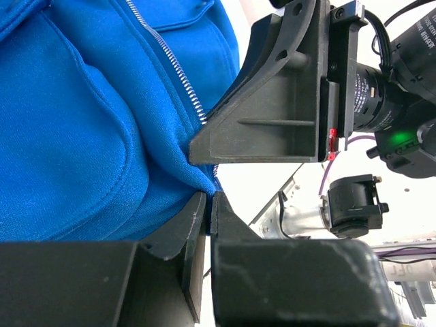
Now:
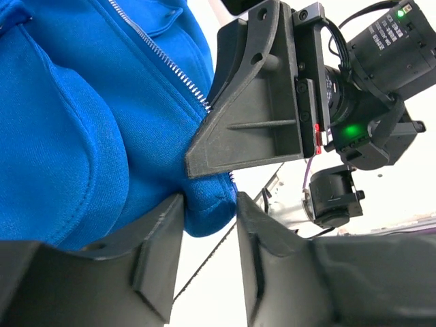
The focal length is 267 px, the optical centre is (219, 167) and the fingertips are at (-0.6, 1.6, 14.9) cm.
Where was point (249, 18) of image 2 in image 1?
[285, 13]
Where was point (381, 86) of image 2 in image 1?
[431, 88]
